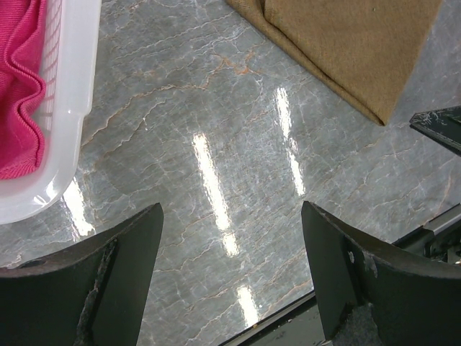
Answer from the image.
Depth-wise, along the approach, the pink cloth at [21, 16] lies in front of the fingers by 126 mm.
The forward offset of the white plastic basket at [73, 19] from the gripper's fingertips along the gripper's axis is 71 mm.
Relative to my fingers, the pink cloth is on my left.
Relative to the jaws, the side-to-side position of the white plastic basket is 81 mm to the left.
